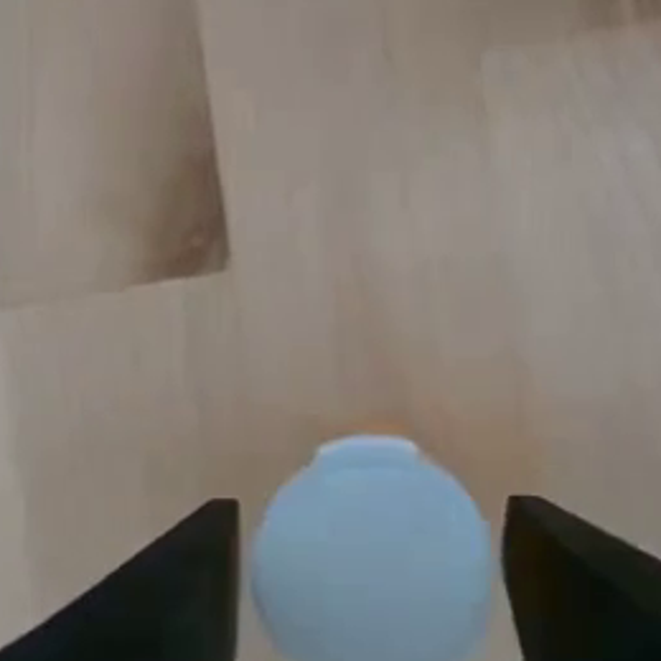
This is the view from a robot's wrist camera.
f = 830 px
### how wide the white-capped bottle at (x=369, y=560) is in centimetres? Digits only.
2.6

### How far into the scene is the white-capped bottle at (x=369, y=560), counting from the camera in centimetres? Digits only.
8.3

